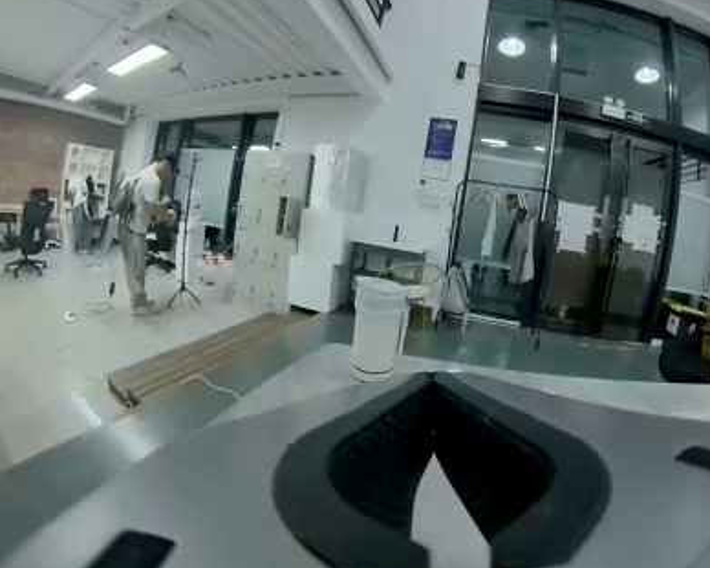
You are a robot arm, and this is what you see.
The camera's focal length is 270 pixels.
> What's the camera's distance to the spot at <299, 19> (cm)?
140.6
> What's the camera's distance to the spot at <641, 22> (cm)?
123.1
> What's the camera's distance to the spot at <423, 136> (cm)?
240.0
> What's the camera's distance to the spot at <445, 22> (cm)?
204.8
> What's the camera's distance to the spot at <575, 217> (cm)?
217.3
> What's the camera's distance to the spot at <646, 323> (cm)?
200.4
